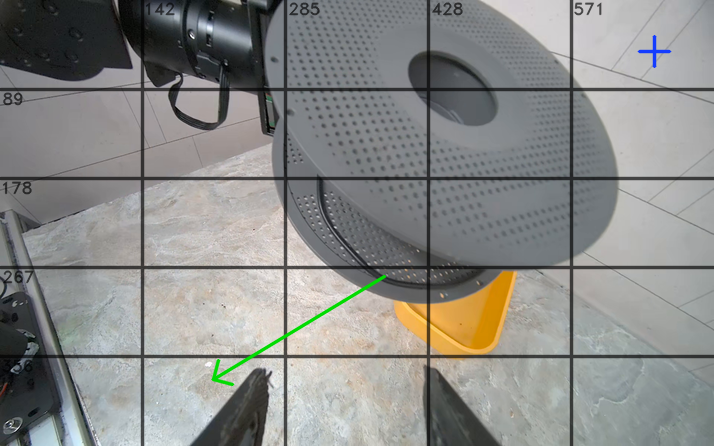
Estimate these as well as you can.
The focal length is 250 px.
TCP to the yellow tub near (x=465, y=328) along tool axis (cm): 26
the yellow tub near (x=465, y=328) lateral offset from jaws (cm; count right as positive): +22
